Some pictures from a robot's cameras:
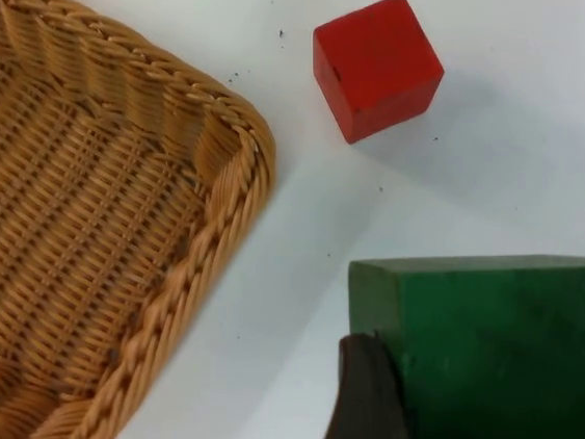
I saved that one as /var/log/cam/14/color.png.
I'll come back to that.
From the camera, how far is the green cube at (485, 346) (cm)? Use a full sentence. By my estimate, the green cube at (485, 346) is 10.1 cm from the camera.
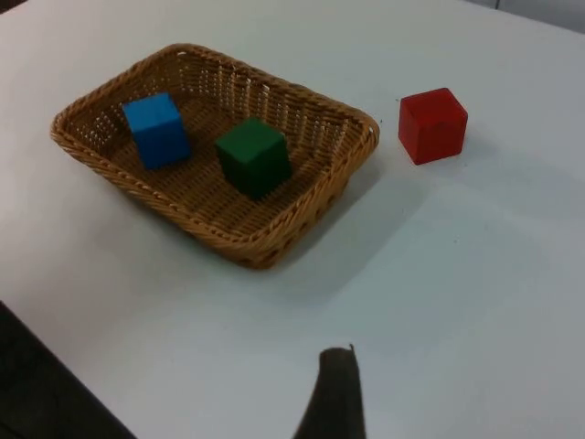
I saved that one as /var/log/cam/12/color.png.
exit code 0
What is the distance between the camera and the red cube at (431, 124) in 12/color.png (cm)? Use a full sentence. Seen from the camera, the red cube at (431, 124) in 12/color.png lies at a depth of 52.3 cm.
